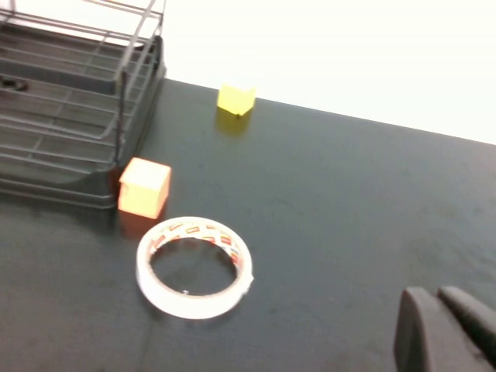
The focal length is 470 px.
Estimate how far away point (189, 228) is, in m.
0.43
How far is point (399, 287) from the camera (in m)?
0.45
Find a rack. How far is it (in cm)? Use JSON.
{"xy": [54, 141], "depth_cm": 47.3}
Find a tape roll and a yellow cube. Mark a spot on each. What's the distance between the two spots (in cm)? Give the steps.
Tape roll: pixel (183, 305), depth ≈ 37.0 cm
Yellow cube: pixel (236, 101), depth ≈ 60.8 cm
Difference across the image ≈ 21.3 cm
Depth difference = 60.8 − 37.0 = 23.8 cm
Distance = √(difference across the image² + depth difference²) = √(21.3² + 23.8²) = 31.9 cm
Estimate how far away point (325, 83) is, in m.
0.68
